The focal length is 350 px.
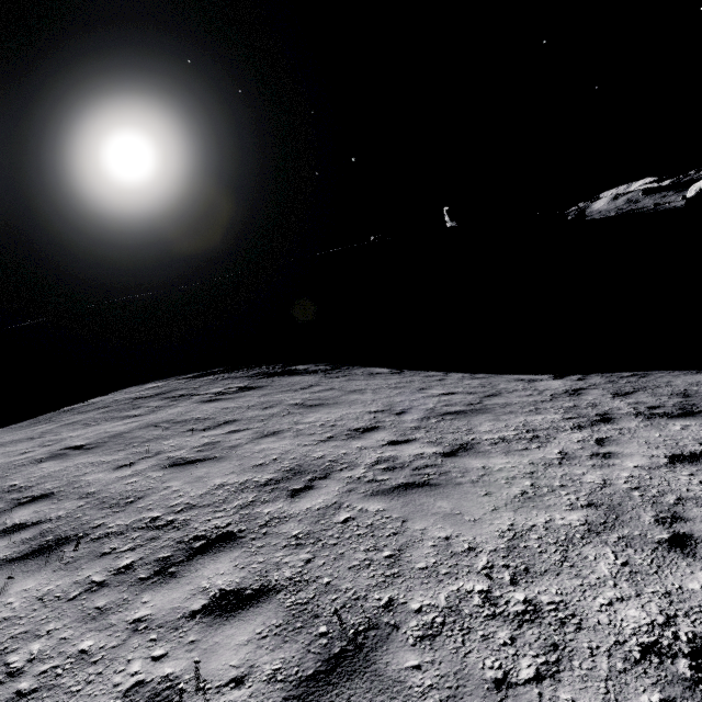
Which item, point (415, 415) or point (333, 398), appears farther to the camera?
point (333, 398)

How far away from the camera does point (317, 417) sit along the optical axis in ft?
29.8

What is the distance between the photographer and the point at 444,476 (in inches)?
199

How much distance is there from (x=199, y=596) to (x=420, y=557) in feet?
6.75

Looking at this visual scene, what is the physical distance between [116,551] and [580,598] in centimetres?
466

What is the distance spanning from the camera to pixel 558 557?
10.4 ft

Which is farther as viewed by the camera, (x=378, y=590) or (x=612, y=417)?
(x=612, y=417)

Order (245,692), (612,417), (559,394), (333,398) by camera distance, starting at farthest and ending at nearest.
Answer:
(333,398) → (559,394) → (612,417) → (245,692)

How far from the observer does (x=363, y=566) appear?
3.32m

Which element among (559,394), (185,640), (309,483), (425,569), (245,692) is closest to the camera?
(245,692)

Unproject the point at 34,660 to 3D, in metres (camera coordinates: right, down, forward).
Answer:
(-2.41, 2.36, 2.67)

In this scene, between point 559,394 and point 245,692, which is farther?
point 559,394

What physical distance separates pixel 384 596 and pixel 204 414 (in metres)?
8.88

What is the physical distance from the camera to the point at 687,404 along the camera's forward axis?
287 inches

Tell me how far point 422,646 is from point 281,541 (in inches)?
74.8

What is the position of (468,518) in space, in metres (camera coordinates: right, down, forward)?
(1.32, 1.88, 3.94)

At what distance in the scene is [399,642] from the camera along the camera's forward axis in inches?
98.2

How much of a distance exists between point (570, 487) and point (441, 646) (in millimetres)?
2920

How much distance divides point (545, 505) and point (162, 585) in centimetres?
413

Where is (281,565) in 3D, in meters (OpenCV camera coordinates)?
(-0.69, 2.11, 3.46)

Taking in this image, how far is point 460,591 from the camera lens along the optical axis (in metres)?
2.90

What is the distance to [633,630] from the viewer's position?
2.38m

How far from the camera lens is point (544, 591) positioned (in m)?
2.79
